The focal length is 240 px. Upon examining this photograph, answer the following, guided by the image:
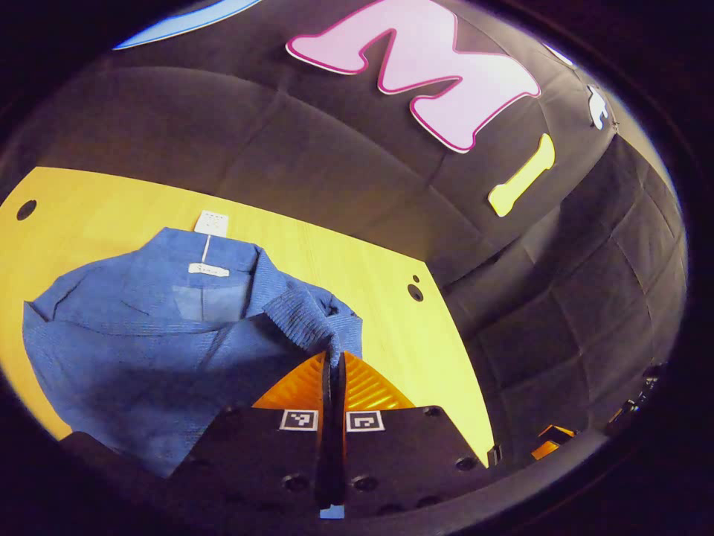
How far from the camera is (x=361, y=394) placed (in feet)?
0.295

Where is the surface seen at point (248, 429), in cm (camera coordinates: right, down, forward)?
(-3.3, 5.9, 5.3)

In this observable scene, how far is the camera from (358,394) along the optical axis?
89mm

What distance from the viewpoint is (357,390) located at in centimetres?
9.3

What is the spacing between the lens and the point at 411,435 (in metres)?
0.056

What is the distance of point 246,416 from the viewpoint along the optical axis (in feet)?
0.197

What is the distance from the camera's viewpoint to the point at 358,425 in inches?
2.45

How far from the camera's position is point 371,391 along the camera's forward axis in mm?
92

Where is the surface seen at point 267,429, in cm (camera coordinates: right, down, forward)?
(-2.7, 5.9, 5.5)

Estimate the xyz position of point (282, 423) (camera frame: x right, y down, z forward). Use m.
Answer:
(-0.023, 0.058, 0.059)

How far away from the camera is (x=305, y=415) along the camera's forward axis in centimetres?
6.7

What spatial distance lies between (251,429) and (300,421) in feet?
0.056

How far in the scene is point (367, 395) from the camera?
89mm
